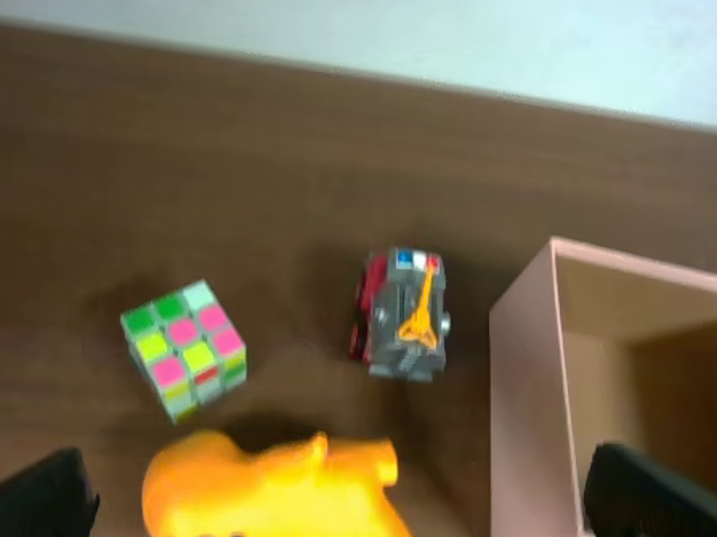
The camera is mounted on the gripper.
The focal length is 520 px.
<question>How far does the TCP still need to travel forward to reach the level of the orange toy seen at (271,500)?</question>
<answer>Approx. 121 millimeters</answer>
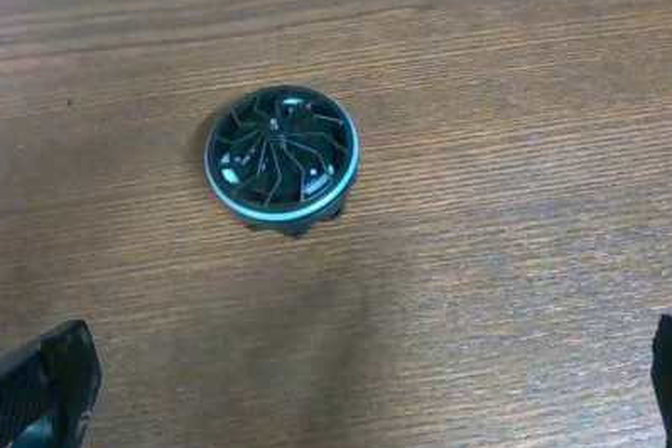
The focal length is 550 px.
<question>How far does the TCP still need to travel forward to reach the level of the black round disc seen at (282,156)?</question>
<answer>Approx. 95 millimeters</answer>
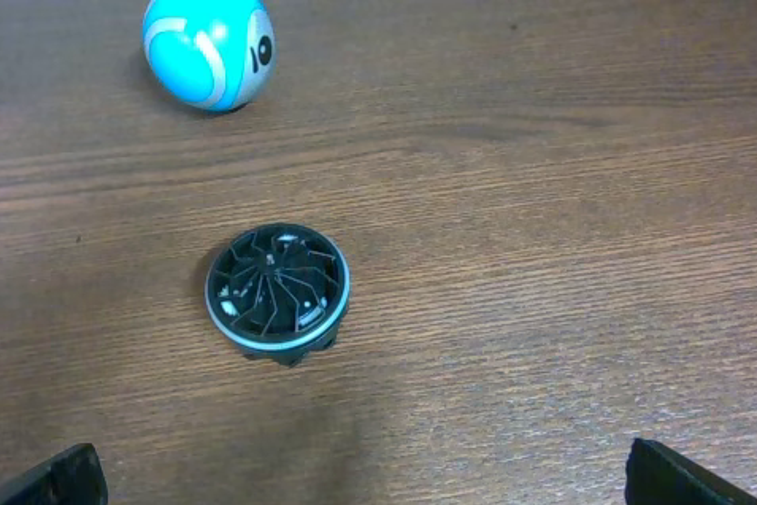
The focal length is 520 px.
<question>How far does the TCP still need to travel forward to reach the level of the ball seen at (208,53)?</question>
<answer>Approx. 171 millimeters</answer>
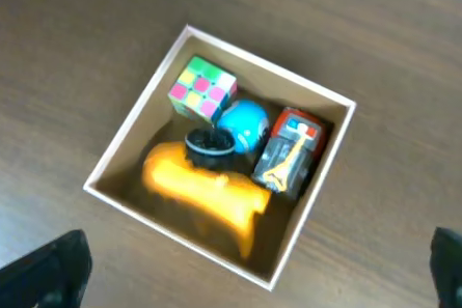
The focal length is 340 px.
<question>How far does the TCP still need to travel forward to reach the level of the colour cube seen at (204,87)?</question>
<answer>Approx. 288 millimeters</answer>
